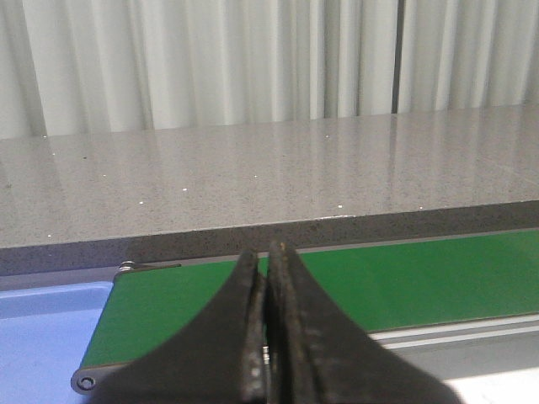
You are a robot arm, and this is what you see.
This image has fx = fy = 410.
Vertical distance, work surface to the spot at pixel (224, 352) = 19.5 cm
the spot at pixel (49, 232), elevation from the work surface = 0.0 cm
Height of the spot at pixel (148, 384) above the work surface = 19.8 cm
